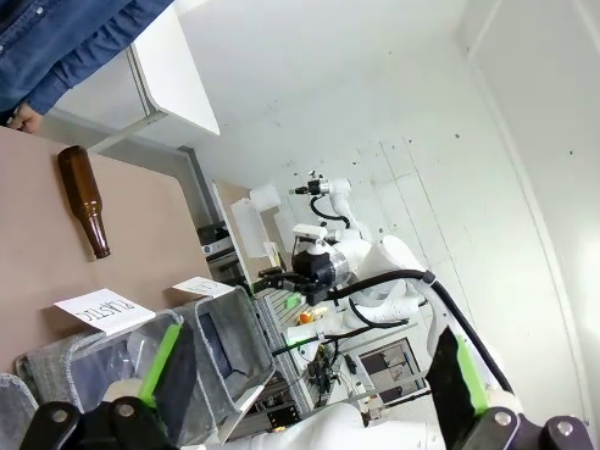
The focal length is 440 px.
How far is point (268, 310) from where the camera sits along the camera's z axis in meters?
1.55

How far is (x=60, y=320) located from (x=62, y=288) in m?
0.06

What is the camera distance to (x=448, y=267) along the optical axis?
9.229ft

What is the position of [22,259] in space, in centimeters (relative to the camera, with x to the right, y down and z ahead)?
(-37.2, 4.2, 51.0)

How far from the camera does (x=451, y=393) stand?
0.12m

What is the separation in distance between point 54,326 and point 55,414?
1.682 feet

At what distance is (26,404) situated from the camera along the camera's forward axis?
33.4 centimetres

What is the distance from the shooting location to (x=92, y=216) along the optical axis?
0.67 m

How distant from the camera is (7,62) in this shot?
0.53 m

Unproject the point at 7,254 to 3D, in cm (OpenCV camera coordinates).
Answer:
(-37.8, 3.3, 48.3)

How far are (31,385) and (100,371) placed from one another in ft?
0.51

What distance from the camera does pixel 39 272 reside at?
0.54 meters

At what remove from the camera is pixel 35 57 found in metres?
0.55

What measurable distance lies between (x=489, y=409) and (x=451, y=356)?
2.9cm

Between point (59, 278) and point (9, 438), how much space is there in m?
0.28

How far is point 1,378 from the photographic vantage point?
1.045 ft

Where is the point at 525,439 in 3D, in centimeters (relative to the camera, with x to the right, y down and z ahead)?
(5.4, 5.0, 8.7)
